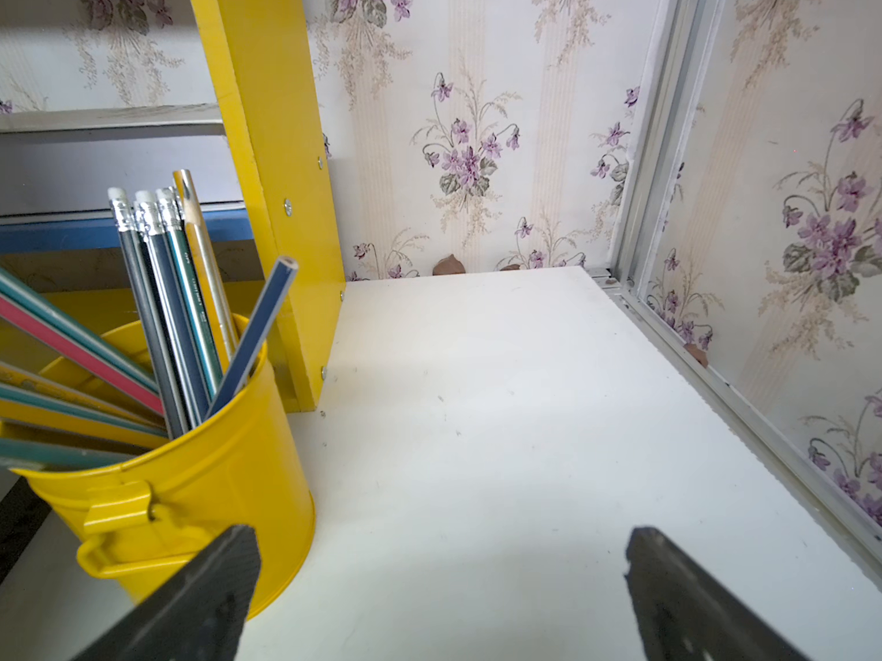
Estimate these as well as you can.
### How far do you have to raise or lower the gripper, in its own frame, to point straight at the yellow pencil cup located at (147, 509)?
2.3 centimetres down.

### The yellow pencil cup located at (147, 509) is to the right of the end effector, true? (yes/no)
No.

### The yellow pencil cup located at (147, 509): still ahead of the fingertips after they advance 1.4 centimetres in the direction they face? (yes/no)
Yes.

